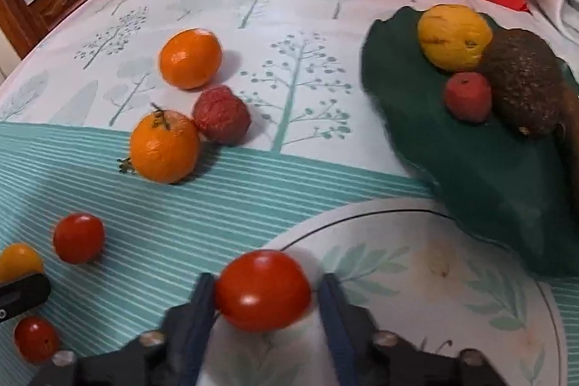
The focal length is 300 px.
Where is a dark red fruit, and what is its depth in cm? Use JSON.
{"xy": [222, 115], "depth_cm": 15.0}
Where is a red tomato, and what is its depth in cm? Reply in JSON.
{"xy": [263, 290], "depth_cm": 10.7}
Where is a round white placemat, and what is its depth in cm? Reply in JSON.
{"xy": [439, 282], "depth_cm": 12.1}
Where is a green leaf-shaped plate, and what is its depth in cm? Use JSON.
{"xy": [464, 168], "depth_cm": 13.6}
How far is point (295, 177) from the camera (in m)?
0.157
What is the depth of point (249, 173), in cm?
16.1
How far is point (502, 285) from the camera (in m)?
0.114
